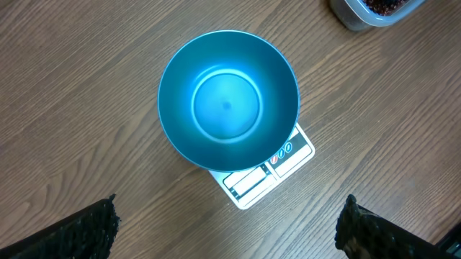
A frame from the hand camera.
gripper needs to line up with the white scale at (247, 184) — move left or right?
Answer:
right
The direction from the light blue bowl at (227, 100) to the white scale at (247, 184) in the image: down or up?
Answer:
down
